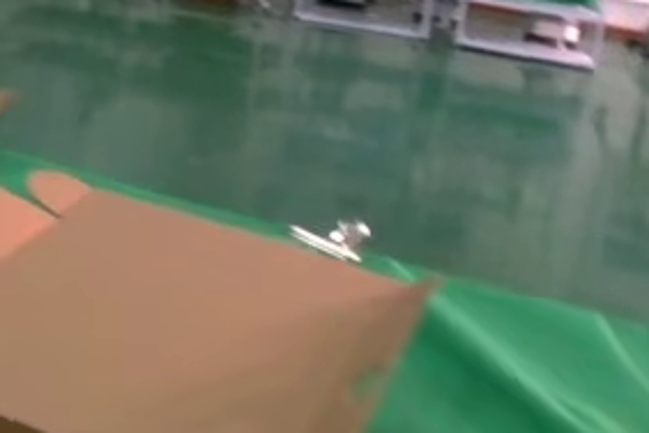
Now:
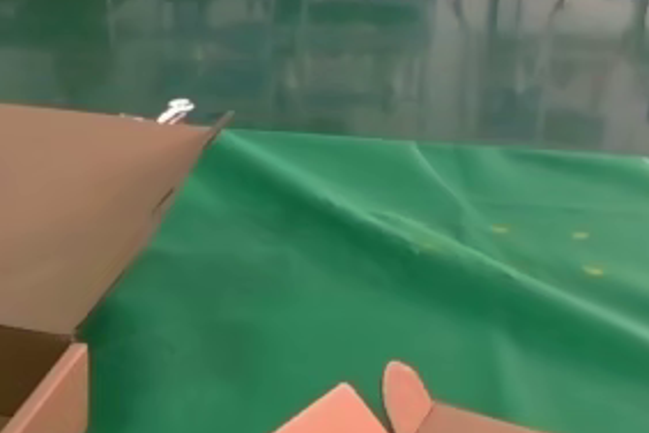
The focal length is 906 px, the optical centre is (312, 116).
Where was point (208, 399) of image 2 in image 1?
out of view
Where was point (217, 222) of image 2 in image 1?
[394, 381]
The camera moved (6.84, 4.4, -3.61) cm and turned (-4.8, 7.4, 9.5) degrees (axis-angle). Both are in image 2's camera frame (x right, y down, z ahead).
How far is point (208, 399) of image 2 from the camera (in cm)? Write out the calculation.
In image 1: out of view, so can't triangulate
Depth by eye ≈ 46.6 cm
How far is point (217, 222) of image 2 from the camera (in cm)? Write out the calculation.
In image 1: (394, 381)
Lens distortion: small
Corrected for the turn = (394, 381) rotated by (4.8, -7.4, -9.5) degrees = (312, 292)
Disparity in x = 312 - 217 = 95 px
Pixels from centre = 312 - 312 = 0 px
Depth = (focal length * move right - pixels from centre * move ahead) / disparity = (906 * 6.84 - 0 * (-3.61)) / 95 = (6197.04 - 0) / 95 = 6197.04 / 95 = 65.2 cm
